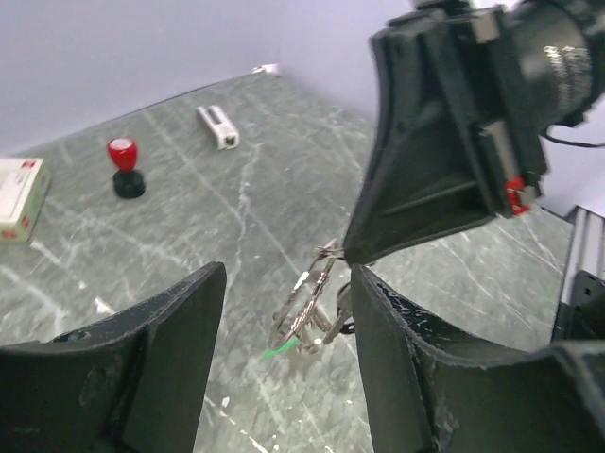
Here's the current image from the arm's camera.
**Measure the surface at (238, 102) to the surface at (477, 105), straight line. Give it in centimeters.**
63.7

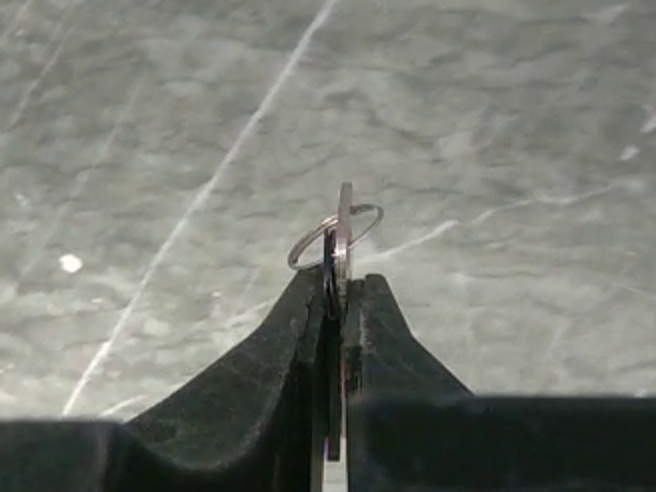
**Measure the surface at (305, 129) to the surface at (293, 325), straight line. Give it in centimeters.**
19.1

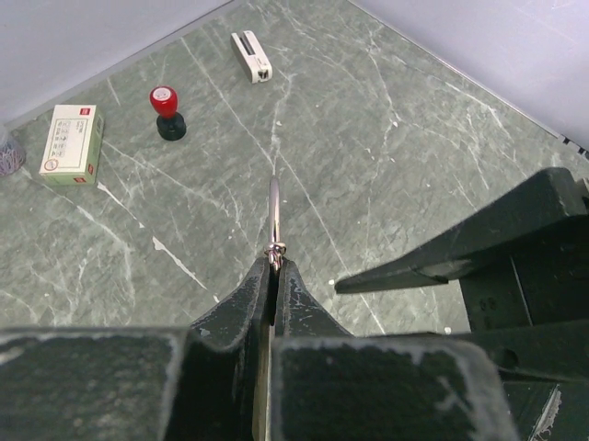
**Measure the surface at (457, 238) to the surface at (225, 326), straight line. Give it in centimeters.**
12.8

